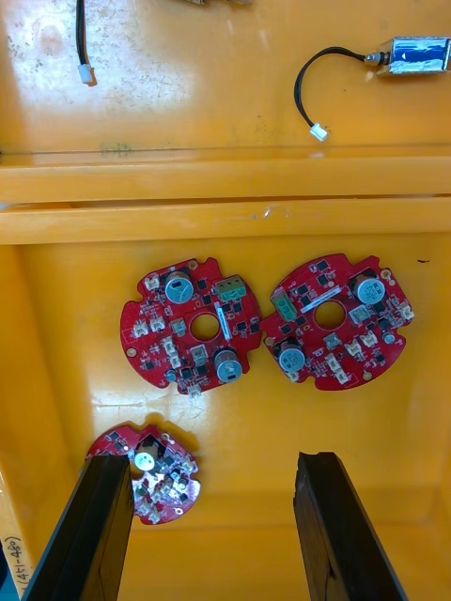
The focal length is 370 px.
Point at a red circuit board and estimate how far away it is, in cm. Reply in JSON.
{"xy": [173, 347], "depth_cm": 23.8}
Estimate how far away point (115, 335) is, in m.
0.252
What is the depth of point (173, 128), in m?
0.205
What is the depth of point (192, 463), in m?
0.280
